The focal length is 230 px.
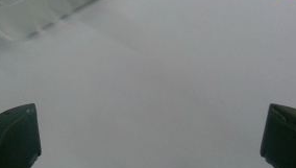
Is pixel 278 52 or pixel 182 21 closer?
pixel 278 52

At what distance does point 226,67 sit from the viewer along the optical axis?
0.846 ft

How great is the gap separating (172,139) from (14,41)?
223 mm

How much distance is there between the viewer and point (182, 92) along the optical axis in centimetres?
23.3

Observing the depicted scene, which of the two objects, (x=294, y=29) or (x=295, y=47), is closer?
(x=295, y=47)

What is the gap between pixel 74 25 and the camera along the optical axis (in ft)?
0.963

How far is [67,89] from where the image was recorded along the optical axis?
22.8 cm

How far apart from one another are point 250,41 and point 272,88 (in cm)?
7.2

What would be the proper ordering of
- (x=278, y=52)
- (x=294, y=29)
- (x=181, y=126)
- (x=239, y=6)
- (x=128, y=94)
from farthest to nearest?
(x=239, y=6)
(x=294, y=29)
(x=278, y=52)
(x=128, y=94)
(x=181, y=126)

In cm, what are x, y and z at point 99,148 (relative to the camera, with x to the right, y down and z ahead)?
(-4.2, 5.6, 18.9)

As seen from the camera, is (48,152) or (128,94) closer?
(48,152)

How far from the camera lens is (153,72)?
0.813 feet

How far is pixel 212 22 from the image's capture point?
12.19 inches

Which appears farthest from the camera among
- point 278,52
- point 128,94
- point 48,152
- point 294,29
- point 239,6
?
point 239,6

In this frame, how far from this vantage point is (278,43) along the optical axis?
0.288 metres

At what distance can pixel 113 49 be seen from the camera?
0.268 m

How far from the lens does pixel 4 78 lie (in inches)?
9.21

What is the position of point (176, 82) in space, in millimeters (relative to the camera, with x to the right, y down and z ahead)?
(29, -1, 240)

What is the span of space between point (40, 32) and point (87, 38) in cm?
6.2

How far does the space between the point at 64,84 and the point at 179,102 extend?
0.395 feet

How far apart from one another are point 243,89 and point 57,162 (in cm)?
19.1

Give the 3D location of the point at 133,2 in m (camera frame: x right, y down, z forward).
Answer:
(-0.021, -0.117, 0.334)

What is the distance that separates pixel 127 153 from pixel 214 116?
88 mm
